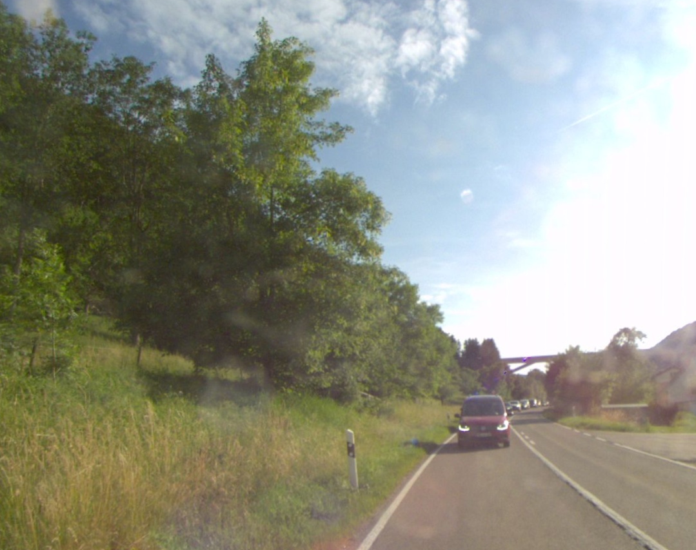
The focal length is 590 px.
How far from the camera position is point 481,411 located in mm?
21275

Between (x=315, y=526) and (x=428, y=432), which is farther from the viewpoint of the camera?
(x=428, y=432)

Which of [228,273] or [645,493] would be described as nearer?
[645,493]

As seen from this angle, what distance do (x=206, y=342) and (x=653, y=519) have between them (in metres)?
15.2

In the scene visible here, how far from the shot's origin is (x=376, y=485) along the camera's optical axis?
10.5 meters

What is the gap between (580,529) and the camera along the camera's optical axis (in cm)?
653

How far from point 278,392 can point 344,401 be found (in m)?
5.69

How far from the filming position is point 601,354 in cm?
4554

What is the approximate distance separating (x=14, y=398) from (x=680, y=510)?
10.2 meters

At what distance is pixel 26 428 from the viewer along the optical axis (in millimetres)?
9072

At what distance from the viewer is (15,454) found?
773 centimetres

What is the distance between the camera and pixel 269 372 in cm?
2178

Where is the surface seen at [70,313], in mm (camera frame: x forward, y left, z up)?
(12239, 5040, -835)

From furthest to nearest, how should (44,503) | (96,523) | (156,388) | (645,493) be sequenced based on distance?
(156,388)
(645,493)
(96,523)
(44,503)

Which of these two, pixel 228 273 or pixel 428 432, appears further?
pixel 428 432

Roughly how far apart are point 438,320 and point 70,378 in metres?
44.1

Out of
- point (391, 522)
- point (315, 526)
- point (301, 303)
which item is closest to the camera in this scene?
point (315, 526)

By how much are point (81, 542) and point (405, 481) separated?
7.86 m

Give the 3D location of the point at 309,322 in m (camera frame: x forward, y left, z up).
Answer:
(18.73, 1.06, -1.48)

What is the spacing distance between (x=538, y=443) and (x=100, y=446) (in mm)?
15271

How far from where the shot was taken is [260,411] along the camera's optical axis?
715 inches

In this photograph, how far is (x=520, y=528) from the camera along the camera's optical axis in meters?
6.83

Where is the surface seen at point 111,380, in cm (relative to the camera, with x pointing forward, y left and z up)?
(1417, 518, -244)
